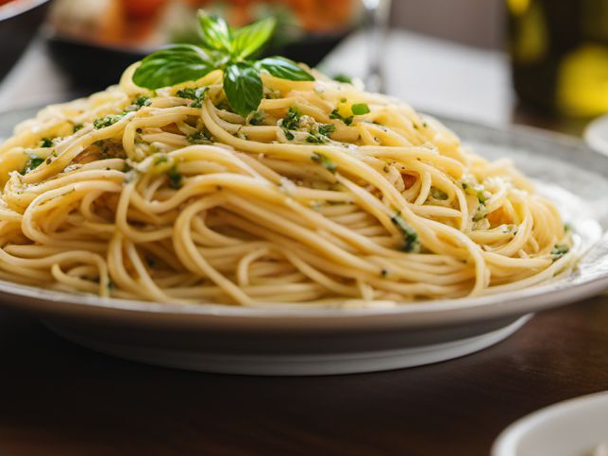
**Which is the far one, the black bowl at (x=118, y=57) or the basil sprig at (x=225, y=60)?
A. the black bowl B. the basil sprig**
A. the black bowl

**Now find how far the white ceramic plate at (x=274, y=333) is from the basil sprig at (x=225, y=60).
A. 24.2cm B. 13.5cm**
B. 13.5cm

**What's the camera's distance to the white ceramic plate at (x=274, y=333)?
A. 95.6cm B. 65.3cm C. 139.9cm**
B. 65.3cm

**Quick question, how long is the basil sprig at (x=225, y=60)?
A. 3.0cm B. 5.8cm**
B. 5.8cm

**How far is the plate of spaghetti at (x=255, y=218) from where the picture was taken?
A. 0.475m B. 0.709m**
B. 0.709m

